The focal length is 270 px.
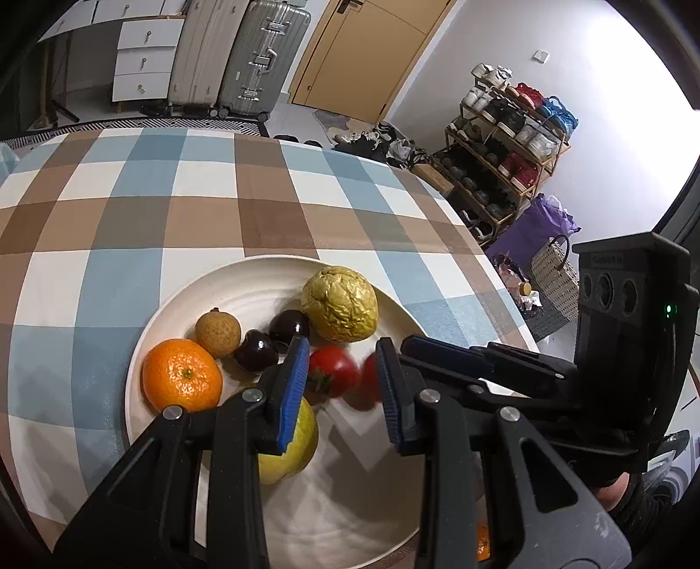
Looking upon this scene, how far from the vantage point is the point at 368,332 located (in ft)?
0.61

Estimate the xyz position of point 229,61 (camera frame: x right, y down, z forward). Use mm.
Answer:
(-659, -1230, 1093)

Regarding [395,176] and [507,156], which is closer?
[395,176]

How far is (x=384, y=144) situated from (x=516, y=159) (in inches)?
41.04

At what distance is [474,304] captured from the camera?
33.1cm

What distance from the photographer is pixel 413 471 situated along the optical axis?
0.15 m

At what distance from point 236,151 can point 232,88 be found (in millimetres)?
1434

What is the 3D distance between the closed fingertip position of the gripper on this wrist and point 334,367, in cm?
3.5

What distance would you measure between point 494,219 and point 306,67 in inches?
73.09

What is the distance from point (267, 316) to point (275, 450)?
135 millimetres

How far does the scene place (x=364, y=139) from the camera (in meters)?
1.63

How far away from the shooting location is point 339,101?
209.8 centimetres

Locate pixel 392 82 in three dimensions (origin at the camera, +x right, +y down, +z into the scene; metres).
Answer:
(0.461, -1.809, 2.048)

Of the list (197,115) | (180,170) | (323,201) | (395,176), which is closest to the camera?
(180,170)

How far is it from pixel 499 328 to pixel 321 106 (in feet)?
7.90

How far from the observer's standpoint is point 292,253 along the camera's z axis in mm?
252

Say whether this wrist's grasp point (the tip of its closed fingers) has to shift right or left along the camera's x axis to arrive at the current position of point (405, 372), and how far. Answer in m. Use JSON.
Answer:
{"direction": "right", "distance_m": 0.024}

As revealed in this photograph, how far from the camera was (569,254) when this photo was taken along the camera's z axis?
133.1 centimetres

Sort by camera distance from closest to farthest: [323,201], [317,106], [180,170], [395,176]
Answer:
[180,170] < [323,201] < [395,176] < [317,106]

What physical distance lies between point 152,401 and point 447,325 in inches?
11.02

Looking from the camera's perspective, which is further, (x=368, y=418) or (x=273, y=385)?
(x=368, y=418)

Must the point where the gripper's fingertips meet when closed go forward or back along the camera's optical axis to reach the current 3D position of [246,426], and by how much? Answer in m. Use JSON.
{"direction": "back", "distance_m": 0.069}

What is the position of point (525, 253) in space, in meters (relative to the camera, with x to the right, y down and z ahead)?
(1.009, -0.113, 1.246)

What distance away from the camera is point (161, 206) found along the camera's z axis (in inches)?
8.40

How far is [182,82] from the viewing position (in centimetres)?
104.6

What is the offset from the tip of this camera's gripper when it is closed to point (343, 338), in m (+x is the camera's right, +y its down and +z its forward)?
(0.000, 0.009, 0.050)

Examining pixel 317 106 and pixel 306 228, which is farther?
pixel 317 106
